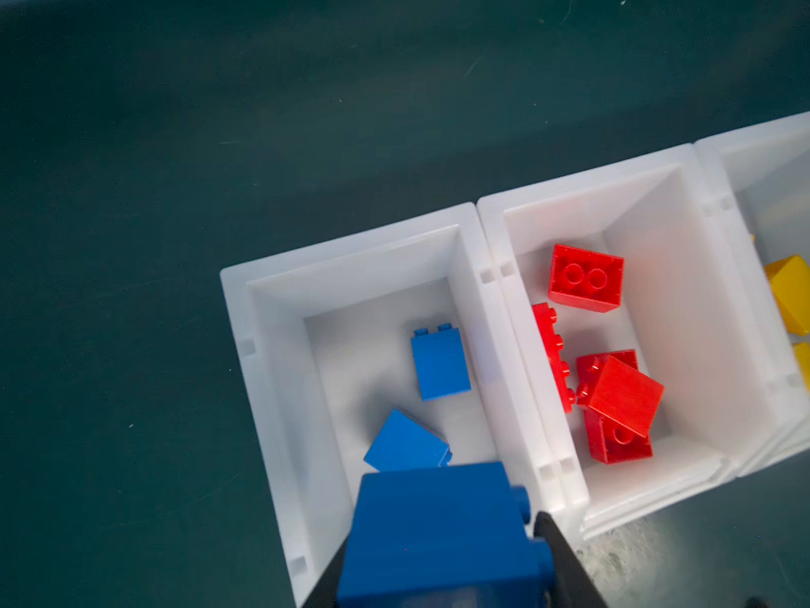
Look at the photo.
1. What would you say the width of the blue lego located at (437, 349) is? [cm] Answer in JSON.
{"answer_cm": 3.1}
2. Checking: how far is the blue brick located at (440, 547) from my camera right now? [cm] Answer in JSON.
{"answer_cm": 7.5}
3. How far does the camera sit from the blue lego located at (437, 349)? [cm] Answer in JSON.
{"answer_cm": 21.6}
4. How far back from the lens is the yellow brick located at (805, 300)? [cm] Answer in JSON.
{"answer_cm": 22.5}
